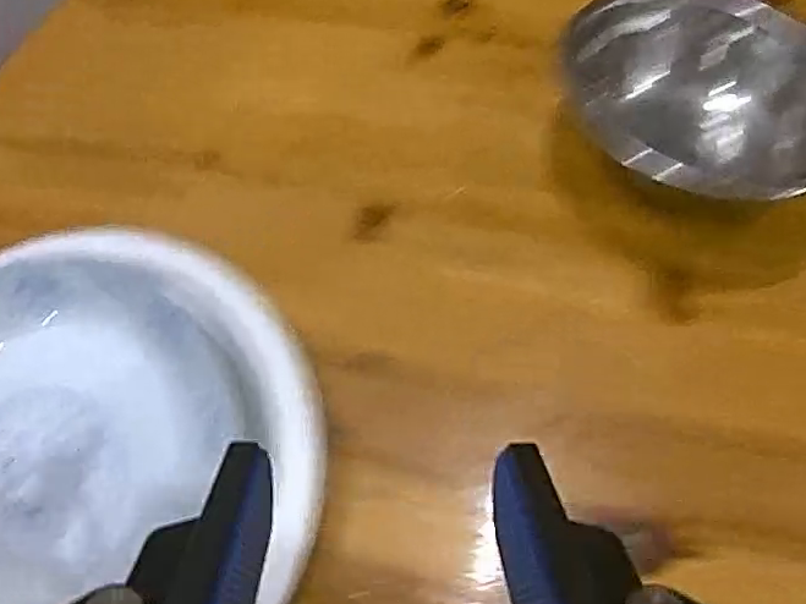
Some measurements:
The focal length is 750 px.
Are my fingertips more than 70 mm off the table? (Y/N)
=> Y
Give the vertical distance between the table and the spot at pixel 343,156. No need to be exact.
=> approximately 0 mm
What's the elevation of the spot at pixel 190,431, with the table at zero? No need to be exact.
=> approximately 17 mm
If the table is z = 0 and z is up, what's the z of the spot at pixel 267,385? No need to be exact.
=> approximately 19 mm
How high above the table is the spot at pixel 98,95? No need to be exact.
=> approximately 0 mm
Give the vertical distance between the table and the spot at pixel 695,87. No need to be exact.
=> approximately 17 mm
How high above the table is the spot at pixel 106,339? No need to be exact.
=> approximately 18 mm
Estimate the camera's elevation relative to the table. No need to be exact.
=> approximately 264 mm
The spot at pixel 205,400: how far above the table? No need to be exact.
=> approximately 26 mm
